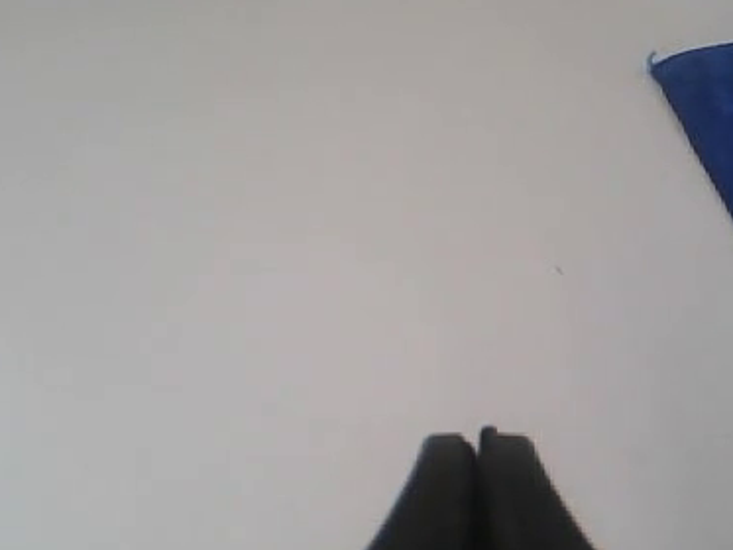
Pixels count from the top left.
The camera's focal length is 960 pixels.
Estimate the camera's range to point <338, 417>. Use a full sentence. The estimated depth of point <338, 417> from the camera is 391 millimetres.
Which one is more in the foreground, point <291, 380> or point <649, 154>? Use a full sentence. Of point <291, 380> and point <649, 154>, the lower depth value goes to point <291, 380>.
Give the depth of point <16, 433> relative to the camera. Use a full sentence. The distance between the lens and point <16, 433> is 404 millimetres.
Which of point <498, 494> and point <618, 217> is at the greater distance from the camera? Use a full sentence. Looking at point <498, 494> and point <618, 217>, the one further back is point <618, 217>.
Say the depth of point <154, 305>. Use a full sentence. In this image, the depth of point <154, 305> is roughly 443 millimetres.
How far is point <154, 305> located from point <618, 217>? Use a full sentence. As the crow flies, point <154, 305> to point <618, 217> is 216 millimetres.
